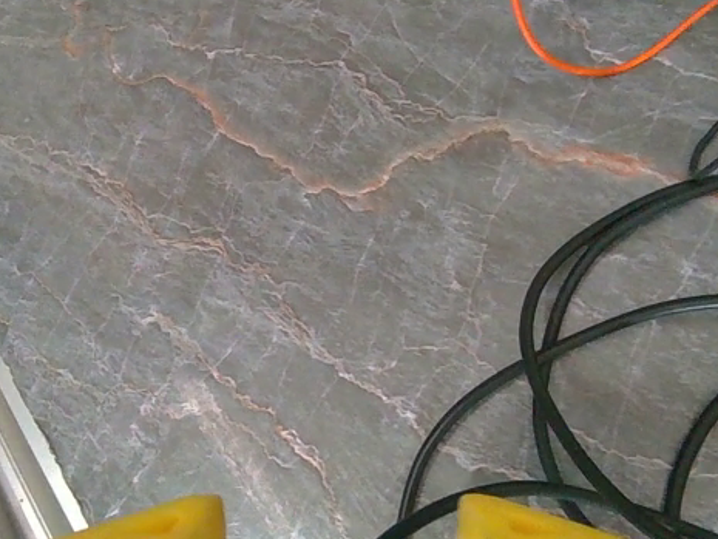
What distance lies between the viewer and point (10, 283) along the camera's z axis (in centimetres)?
20.7

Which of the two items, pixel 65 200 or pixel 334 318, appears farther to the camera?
pixel 65 200

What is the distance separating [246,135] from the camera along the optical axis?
195 mm

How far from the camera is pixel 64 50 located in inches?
9.13

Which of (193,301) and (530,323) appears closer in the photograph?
(530,323)

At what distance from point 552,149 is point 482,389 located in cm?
6.7

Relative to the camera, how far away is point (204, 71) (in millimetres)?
207

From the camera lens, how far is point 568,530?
0.077 meters

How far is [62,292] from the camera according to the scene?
199 millimetres

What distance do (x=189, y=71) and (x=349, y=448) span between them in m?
0.139

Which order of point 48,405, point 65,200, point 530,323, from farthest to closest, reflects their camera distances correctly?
1. point 65,200
2. point 48,405
3. point 530,323

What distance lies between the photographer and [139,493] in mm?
170

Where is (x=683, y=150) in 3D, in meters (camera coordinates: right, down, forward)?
(0.081, -0.030, 0.154)

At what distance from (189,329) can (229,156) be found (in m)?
0.057

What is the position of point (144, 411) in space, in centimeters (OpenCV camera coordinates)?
(-6.5, 4.3, 17.7)

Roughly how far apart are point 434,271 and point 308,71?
3.12 inches

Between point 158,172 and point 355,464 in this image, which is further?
point 158,172

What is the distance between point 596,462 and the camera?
13.9 centimetres

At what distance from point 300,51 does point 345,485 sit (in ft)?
0.441

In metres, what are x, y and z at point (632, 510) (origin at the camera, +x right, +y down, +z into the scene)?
(0.058, 0.051, 0.128)

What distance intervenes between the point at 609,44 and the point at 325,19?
0.087 metres

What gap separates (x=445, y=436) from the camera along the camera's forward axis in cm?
15.0

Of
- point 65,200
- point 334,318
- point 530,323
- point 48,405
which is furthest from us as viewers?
point 65,200
